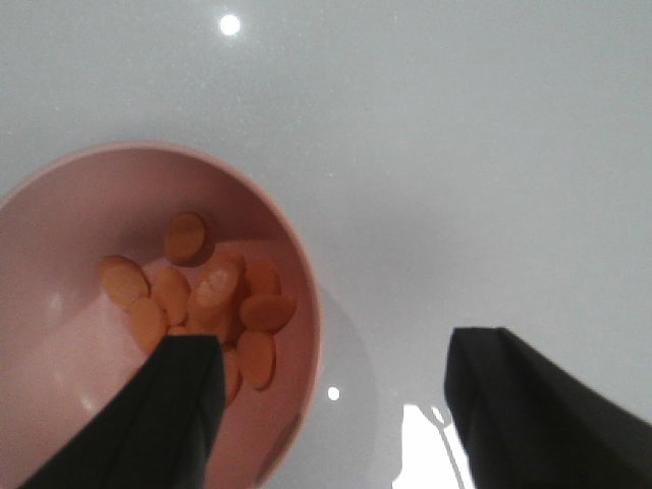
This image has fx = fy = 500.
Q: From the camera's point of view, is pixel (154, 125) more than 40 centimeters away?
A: no
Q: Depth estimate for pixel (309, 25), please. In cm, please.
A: The camera is 24.3 centimeters from pixel (309, 25).
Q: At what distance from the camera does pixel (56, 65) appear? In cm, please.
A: I'd say 24.9 centimeters.
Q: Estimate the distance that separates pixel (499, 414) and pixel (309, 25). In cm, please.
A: Looks like 20.7 centimeters.
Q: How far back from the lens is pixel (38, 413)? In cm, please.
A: Pixel (38, 413) sits about 19.8 centimeters away.
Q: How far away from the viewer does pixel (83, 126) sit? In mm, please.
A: Close to 243 millimeters.
